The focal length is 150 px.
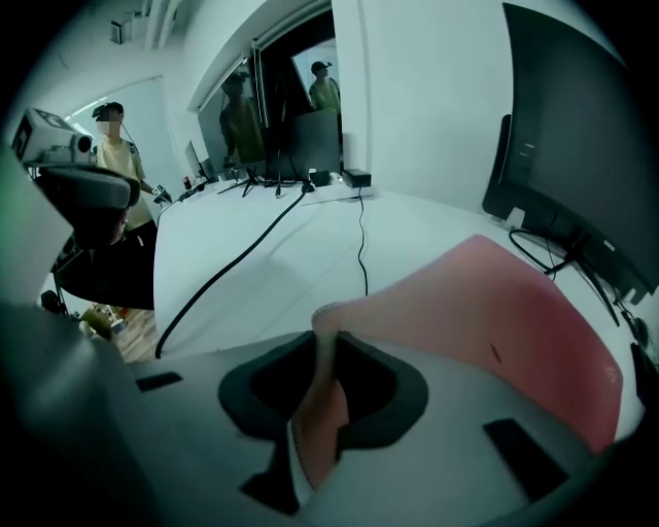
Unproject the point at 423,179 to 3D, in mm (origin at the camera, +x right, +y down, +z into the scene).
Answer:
(304, -254, 418)

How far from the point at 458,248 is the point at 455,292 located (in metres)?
0.093

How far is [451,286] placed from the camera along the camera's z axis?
0.486 feet

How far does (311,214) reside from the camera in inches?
13.94

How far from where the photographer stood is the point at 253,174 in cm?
69.2

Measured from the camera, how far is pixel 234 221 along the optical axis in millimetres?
379

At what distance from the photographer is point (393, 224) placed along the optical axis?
29.0 cm

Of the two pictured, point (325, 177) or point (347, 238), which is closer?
point (347, 238)

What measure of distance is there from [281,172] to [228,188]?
0.362 metres

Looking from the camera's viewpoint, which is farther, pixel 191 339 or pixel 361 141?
pixel 361 141

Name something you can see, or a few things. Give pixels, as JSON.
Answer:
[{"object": "mat", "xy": [494, 309]}, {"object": "person", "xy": [113, 144]}]

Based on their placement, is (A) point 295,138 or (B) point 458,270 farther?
(A) point 295,138

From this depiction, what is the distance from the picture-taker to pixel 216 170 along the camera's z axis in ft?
2.366

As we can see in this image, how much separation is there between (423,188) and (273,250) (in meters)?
0.487

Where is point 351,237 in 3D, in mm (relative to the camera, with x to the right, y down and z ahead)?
(41, -39, 268)

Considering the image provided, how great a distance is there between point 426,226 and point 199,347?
0.407 meters

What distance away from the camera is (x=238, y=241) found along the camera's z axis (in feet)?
0.973

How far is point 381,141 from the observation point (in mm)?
433
